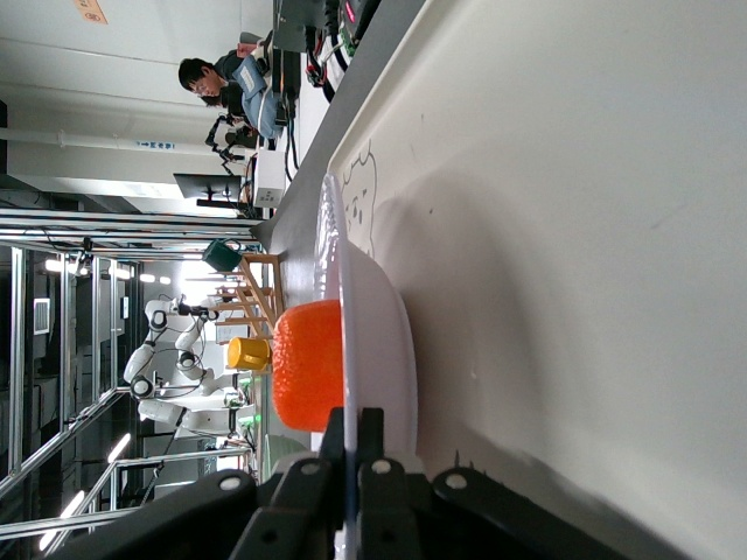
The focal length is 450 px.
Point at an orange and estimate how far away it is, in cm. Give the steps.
Position in the image: (307, 352)
Opposite edges: (307, 303), (307, 429)
Span in pixels = 429 - 303 = 126 px
Physical span ≈ 5.8 cm
Depth = focal length × physical span / span in pixels = 450 × 5.8 / 126 = 20.7 cm
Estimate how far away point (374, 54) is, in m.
0.307
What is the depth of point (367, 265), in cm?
18.8
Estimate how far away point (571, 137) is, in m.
0.112
